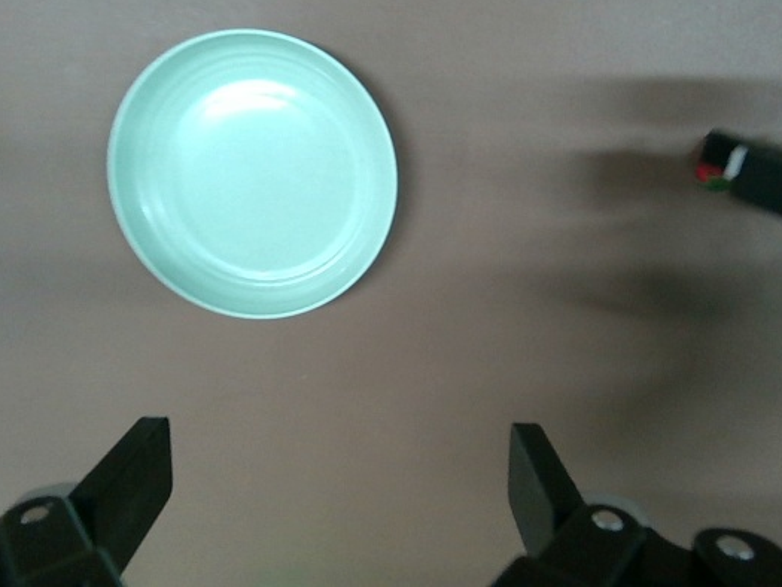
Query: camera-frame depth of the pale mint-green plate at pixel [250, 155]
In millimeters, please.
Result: 410 mm
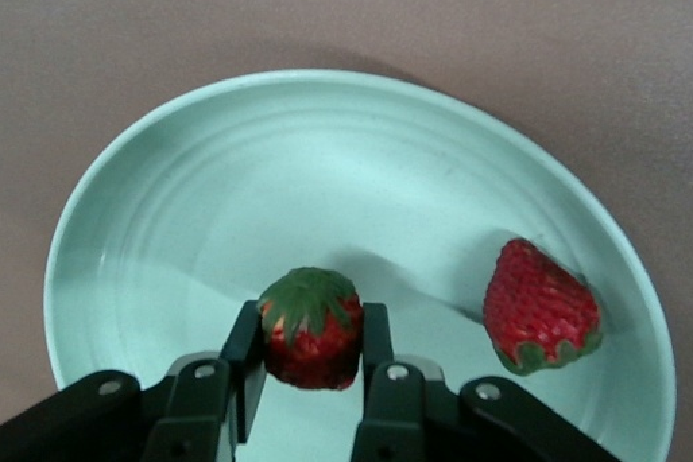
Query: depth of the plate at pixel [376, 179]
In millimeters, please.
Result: 165 mm
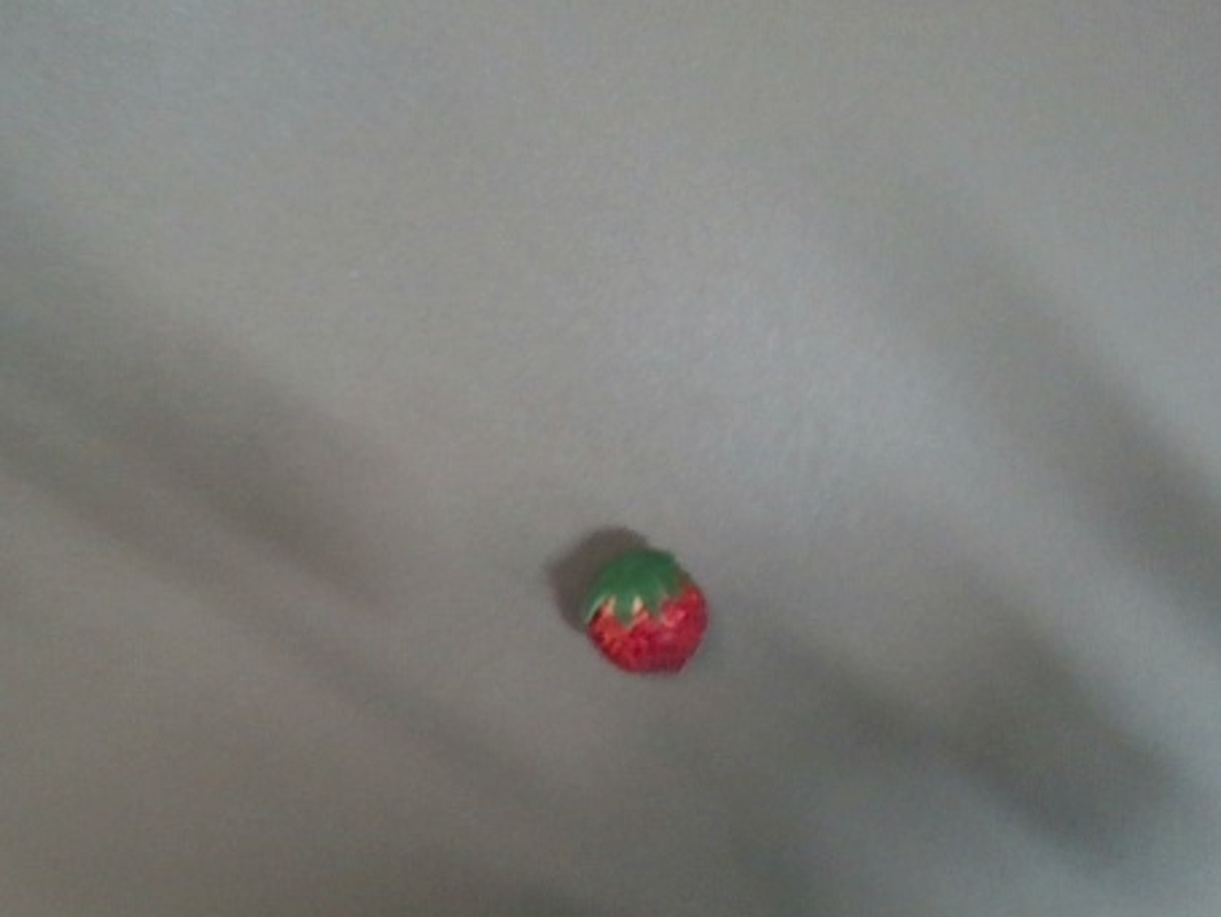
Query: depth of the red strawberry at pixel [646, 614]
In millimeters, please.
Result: 272 mm
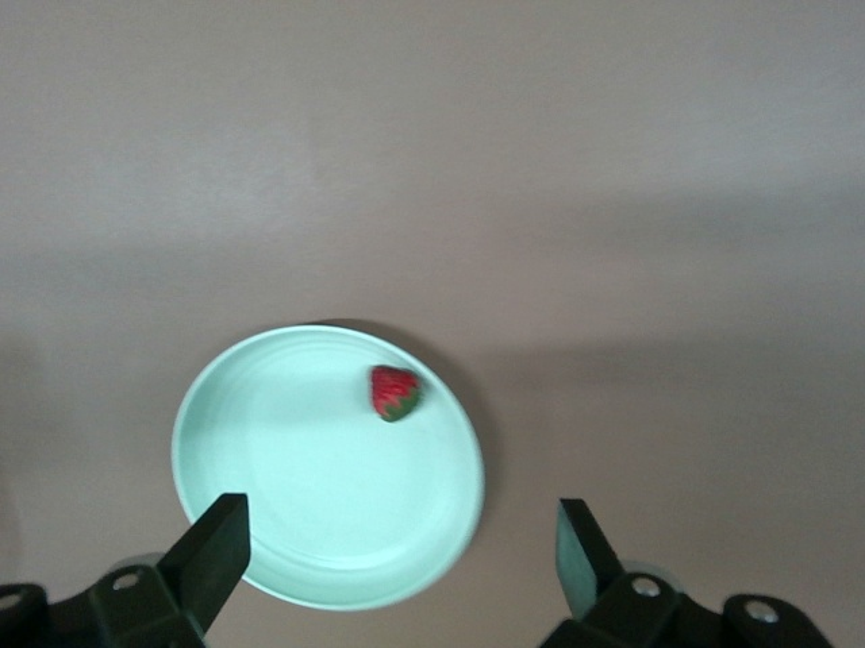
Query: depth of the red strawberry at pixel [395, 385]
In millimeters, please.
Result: 312 mm
